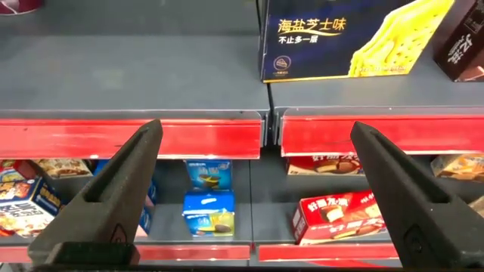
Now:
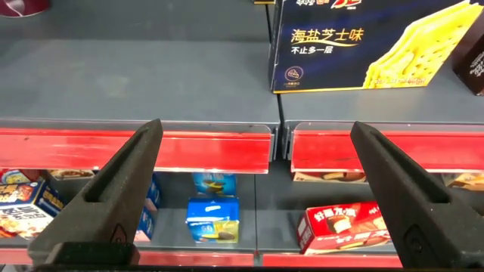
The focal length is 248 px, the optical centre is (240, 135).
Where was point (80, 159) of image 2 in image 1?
[78, 148]
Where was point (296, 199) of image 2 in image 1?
[290, 192]
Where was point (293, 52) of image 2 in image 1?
[281, 42]
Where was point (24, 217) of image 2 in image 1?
[22, 214]
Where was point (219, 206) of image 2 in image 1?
[215, 199]
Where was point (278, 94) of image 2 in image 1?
[268, 84]
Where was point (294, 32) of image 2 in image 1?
[281, 22]
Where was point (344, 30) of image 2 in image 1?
[328, 20]
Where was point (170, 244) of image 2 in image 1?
[167, 238]
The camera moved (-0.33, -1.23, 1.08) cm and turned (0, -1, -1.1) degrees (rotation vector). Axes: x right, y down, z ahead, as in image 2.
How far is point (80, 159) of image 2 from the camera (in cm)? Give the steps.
Same point in image 1: (78, 148)
Lens distortion: small
Without the rotation = (78, 148) rotated by (0, 1, 1.1) degrees = (84, 145)
Shift in y = 145 - 159 = -14 px
Pixels from centre = 145 - 135 = 10 px
Depth = (focal length * move down - pixels from centre * move ahead) / shift = (248 * (-1.23) - 10 * 1.08) / (-14) = (-305.04 - 10.8) / (-14) = -315.84 / (-14) = 22.6 cm
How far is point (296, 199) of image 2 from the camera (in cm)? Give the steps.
Same point in image 1: (290, 192)
Lens distortion: small
Without the rotation = (290, 192) rotated by (0, 1, 1.1) degrees = (293, 193)
Shift in y = 193 - 199 = -6 px, too small to triangulate
Estimated depth ≈ 60.2 cm
